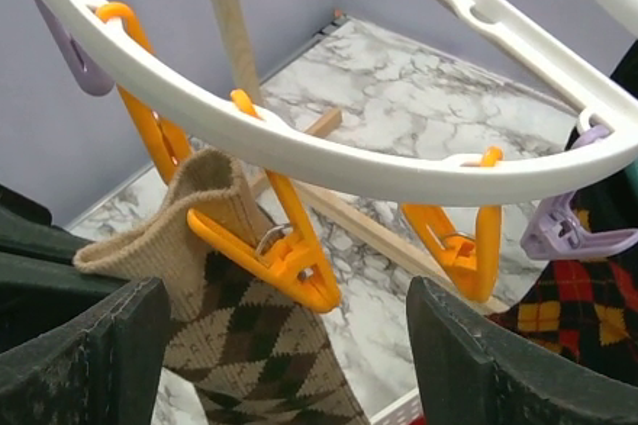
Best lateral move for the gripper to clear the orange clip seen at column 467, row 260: left.
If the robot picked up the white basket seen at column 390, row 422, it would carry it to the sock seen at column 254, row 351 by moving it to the left in the frame.
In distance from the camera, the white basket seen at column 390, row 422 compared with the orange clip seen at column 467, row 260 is farther.
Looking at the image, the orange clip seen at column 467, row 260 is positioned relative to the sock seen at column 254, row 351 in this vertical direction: up.
